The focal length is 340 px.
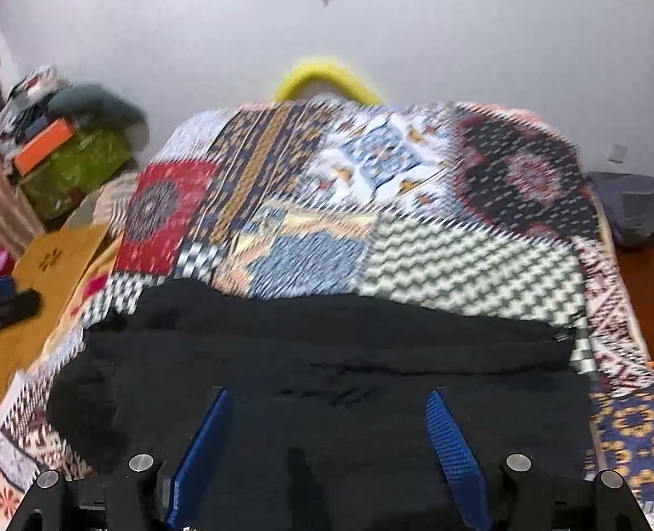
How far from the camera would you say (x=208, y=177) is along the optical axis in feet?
1.631

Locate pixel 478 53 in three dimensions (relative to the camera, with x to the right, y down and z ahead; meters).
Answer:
(0.517, -0.754, 0.948)

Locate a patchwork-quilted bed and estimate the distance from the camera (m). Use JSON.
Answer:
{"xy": [392, 206], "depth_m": 0.432}

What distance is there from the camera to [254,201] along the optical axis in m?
0.477

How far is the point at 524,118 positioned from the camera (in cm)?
50.7

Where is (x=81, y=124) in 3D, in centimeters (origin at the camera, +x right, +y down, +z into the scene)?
(-105.0, -65.0, 112.5)

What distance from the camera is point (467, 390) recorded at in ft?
0.714

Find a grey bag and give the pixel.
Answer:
[639, 200]

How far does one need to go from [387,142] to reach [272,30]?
3.040 feet

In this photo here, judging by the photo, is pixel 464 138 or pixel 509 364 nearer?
pixel 509 364

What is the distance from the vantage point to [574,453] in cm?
17.1

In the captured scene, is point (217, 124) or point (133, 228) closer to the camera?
point (133, 228)

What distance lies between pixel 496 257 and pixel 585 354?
0.152 m

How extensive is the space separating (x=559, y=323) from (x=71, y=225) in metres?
1.224

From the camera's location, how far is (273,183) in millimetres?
489

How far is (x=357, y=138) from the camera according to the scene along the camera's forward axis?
1.589 feet

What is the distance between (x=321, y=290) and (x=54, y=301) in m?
0.624

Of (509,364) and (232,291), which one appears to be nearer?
(509,364)

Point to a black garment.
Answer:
(337, 418)

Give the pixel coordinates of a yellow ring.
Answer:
(326, 78)

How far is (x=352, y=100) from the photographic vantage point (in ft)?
3.874
